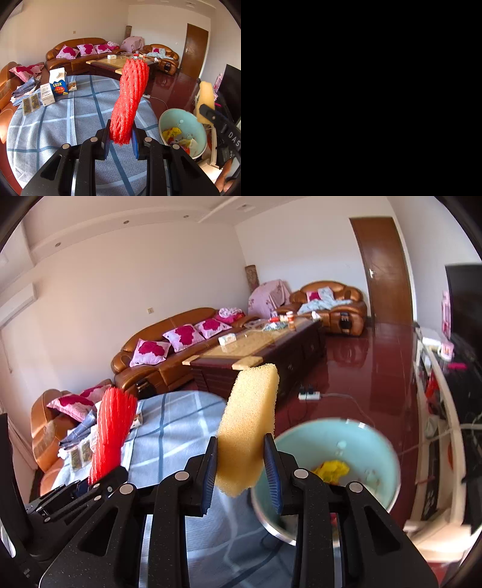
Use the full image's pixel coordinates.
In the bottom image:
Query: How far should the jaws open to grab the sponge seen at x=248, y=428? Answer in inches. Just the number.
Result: 1.2
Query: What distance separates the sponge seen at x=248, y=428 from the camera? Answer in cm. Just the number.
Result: 11.1
